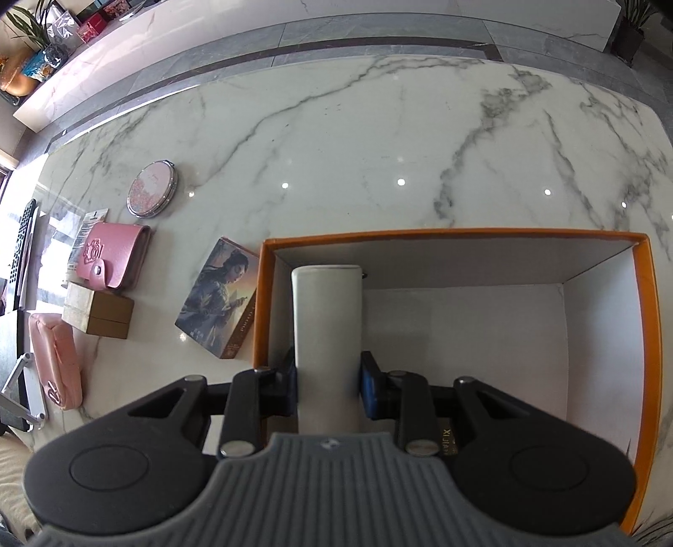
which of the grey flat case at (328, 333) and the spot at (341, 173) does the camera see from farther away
the spot at (341, 173)
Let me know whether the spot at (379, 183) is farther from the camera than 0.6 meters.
no
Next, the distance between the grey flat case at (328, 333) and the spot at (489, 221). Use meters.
0.174 meters
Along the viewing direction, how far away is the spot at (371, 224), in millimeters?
237 millimeters
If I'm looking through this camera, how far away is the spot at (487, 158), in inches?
9.1 inches
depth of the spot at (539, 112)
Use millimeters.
230 millimeters
